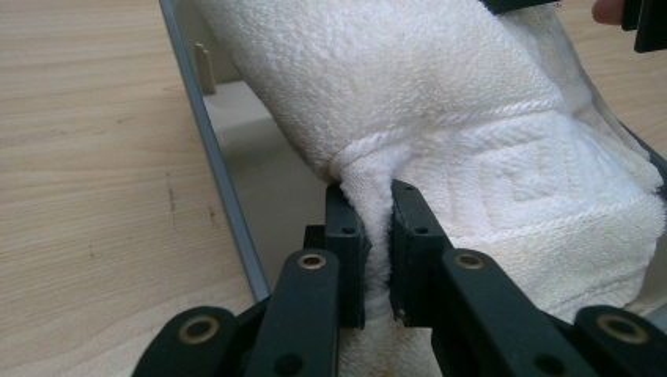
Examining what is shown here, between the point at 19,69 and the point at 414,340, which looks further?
the point at 19,69

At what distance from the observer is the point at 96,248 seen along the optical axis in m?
0.180

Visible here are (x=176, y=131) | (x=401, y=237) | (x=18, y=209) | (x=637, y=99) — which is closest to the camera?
(x=401, y=237)

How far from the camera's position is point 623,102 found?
1.171 ft

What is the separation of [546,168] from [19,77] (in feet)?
1.078

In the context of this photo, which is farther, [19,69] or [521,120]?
[19,69]

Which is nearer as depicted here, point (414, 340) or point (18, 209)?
point (414, 340)

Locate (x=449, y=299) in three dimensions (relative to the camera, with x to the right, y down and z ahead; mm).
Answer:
(23, 22, 67)

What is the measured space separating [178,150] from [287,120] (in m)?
0.162

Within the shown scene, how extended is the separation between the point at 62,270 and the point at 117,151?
0.080 m

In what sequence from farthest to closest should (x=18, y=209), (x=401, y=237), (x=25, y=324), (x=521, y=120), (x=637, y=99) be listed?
(x=637, y=99) → (x=18, y=209) → (x=25, y=324) → (x=521, y=120) → (x=401, y=237)

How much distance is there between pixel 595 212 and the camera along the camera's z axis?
4.94 inches

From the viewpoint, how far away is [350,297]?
0.263 ft

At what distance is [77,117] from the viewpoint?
0.227m

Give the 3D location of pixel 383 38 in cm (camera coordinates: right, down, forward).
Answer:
(1.3, -4.1, 9.3)

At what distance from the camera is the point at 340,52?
88mm

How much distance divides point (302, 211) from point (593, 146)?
154mm

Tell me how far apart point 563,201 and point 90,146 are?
10.16 inches

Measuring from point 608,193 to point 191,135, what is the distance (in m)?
0.232

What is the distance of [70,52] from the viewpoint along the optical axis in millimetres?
262

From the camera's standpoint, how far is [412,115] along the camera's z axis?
0.101 meters

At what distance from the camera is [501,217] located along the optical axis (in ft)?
0.378

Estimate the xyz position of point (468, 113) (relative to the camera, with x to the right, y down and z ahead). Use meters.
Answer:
(0.045, -0.025, 0.114)
